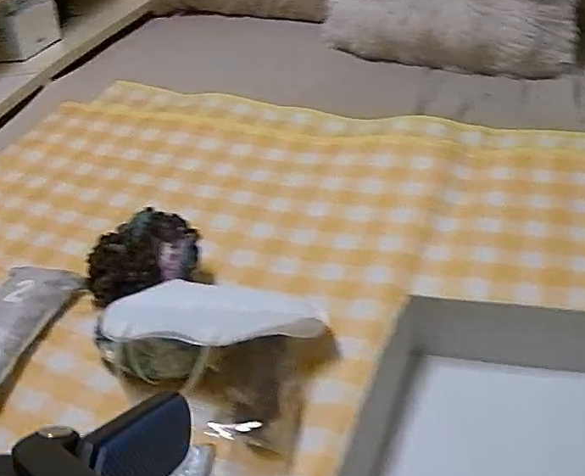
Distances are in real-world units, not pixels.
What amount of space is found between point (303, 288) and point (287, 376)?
0.111m

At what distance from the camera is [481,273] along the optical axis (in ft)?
1.544

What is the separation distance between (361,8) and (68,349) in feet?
1.943

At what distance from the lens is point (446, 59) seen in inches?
30.29

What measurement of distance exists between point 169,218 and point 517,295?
0.906 ft

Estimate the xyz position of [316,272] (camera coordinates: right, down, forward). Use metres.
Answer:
(0.019, 0.028, 0.506)

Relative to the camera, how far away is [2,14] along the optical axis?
0.869m

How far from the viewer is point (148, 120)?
737mm

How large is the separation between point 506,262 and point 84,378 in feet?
1.088

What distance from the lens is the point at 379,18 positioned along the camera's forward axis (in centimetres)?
79.6

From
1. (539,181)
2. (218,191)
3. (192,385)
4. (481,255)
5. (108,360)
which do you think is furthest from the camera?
(218,191)

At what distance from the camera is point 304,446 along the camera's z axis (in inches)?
14.57

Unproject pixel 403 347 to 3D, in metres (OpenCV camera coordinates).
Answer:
(0.069, 0.069, 0.387)

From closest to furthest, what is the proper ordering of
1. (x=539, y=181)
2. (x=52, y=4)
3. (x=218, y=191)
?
(x=539, y=181) → (x=218, y=191) → (x=52, y=4)

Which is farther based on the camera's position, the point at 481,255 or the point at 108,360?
the point at 481,255

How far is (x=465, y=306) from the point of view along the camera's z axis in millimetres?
379

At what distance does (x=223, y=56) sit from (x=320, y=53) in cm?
14.2

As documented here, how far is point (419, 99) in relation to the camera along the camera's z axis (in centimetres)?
71.7

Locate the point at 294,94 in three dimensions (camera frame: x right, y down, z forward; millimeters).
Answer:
(0, -177, 771)

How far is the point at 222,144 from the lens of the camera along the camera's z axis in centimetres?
68.1

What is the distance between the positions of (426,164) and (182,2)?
628 millimetres

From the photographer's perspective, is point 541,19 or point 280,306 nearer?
point 280,306

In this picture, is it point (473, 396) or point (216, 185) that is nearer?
point (473, 396)
